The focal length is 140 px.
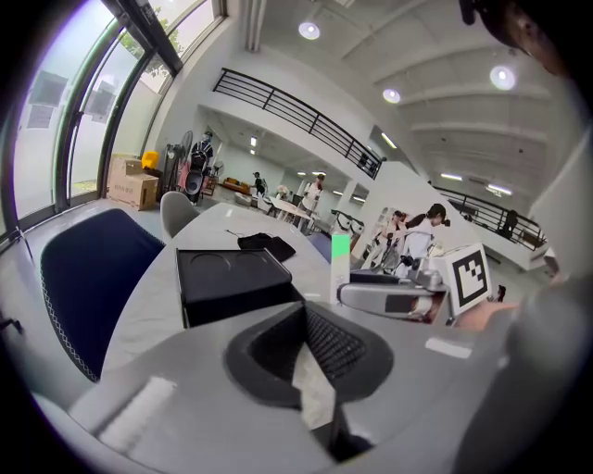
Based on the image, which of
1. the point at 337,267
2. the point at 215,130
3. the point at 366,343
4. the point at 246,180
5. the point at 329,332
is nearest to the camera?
the point at 366,343

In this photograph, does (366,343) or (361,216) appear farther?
(361,216)

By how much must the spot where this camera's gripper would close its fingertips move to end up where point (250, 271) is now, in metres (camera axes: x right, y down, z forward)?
(-0.117, 0.030, 0.194)

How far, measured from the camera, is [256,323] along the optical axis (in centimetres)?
7.0

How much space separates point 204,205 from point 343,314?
152.01 inches

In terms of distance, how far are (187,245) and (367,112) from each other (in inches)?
237.99

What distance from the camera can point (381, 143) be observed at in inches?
166.40

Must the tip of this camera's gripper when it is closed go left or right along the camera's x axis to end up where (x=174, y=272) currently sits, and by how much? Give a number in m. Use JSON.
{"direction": "left", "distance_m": 0.305}

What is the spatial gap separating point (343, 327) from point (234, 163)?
21.086 ft

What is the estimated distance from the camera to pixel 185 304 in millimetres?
164

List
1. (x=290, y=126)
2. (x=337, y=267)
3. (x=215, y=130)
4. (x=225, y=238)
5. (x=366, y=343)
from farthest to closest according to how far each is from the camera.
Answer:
(x=215, y=130) → (x=290, y=126) → (x=225, y=238) → (x=337, y=267) → (x=366, y=343)

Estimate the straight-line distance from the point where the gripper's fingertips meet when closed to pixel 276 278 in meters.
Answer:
0.226

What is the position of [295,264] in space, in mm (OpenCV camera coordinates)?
(-14, 122, 577)

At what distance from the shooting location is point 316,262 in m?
0.678

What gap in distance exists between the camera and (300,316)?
96mm

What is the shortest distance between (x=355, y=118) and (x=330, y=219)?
3532 mm

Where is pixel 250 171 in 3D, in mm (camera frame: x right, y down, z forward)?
(-1997, -2667, 5362)

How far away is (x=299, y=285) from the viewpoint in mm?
454

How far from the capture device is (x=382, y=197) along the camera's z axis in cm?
401.5

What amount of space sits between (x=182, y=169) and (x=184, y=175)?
122mm

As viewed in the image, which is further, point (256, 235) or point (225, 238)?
point (256, 235)

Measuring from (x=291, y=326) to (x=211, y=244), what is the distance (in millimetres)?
463

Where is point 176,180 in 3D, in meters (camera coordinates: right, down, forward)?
(-2.485, -1.113, 2.201)

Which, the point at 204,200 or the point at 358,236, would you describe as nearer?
the point at 204,200

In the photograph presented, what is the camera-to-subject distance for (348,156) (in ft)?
13.459

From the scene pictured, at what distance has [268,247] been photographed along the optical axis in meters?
0.570

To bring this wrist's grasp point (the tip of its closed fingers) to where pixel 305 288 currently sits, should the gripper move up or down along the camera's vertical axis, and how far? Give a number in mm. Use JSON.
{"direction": "down", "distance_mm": 124}
